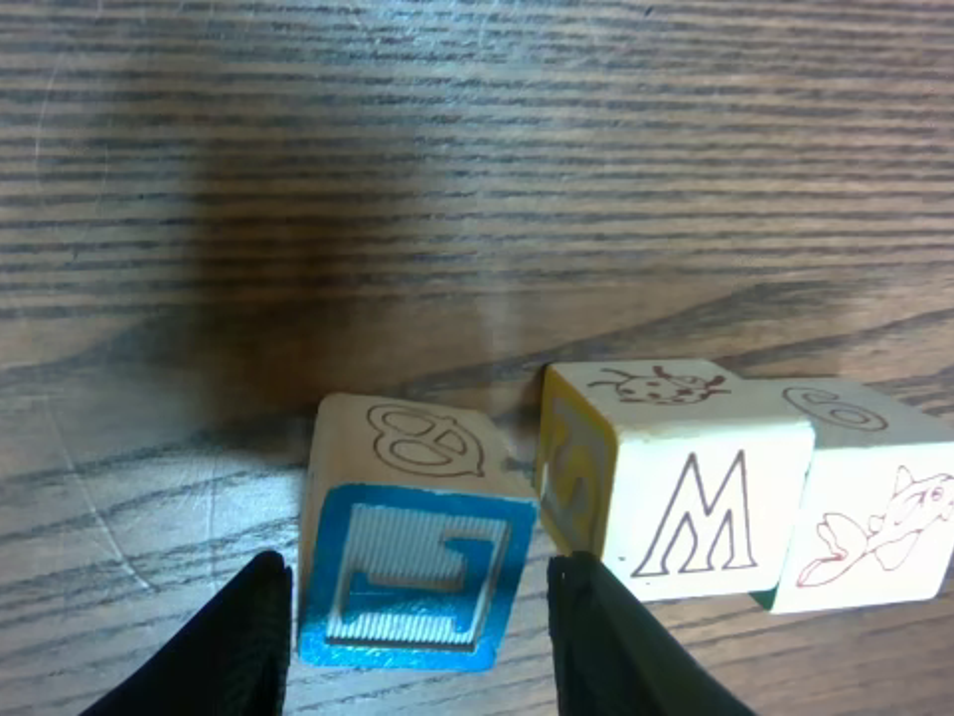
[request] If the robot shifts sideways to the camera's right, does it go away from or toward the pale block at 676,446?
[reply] toward
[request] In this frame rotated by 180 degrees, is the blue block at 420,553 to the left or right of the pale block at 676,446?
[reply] right
